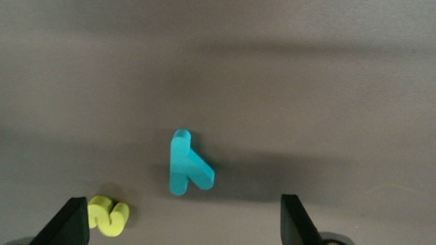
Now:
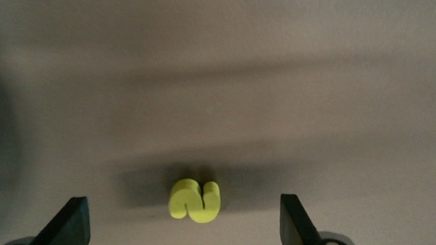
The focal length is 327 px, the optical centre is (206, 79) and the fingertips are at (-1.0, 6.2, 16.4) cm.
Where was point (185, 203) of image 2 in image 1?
[96, 217]
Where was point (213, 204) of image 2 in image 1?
[120, 222]
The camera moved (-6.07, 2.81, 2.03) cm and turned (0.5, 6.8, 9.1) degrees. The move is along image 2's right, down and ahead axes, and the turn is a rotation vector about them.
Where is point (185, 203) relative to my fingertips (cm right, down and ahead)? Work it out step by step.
Same point in image 1: (96, 217)
Lens distortion: small
With the camera's turn undone = (96, 217) rotated by (-0.5, -6.8, -9.1) degrees = (76, 246)
Disparity in x = 76 - 185 = -109 px
Pixels from centre = 76 - 206 = -130 px
Depth = (focal length * move right - pixels from centre * move ahead) / disparity = (327 * (-6.07) - (-130) * 2.03) / (-109) = (-1984.89 - (-263.9)) / (-109) = -1720.99 / (-109) = 15.8 cm
Right of the camera = (x - centre x) * depth / focal length = (185 - 206) * 15.8 / 327 = -1.0 cm
Down from the camera = (y - centre y) * depth / focal length = (203 - 79) * 15.8 / 327 = 6.0 cm
Offset = (right, down, depth) - fingertips = (-1.0, 6.0, 15.8) - (-1.0, 6.2, 16.4) = (0.0, -0.2, -0.6) cm
Is that point where the fingertips would close? yes
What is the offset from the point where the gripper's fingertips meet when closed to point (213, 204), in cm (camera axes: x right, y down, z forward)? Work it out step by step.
Same point in image 1: (120, 222)
Lens distortion: small
With the camera's turn undone = (120, 222) rotated by (-0.5, -6.8, -9.1) degrees = (102, 246)
Disparity in x = 102 - 213 = -111 px
Pixels from centre = 102 - 206 = -104 px
Depth = (focal length * move right - pixels from centre * move ahead) / disparity = (327 * (-6.07) - (-104) * 2.03) / (-111) = (-1984.89 - (-211.12)) / (-111) = -1773.77 / (-111) = 16.0 cm
Right of the camera = (x - centre x) * depth / focal length = (213 - 206) * 16.0 / 327 = 0.3 cm
Down from the camera = (y - centre y) * depth / focal length = (204 - 79) * 16.0 / 327 = 6.1 cm
Offset = (right, down, depth) - fingertips = (0.3, 6.1, 16.0) - (-1.0, 6.2, 16.4) = (1.3, -0.1, -0.4) cm
Is that point where the fingertips would close? yes
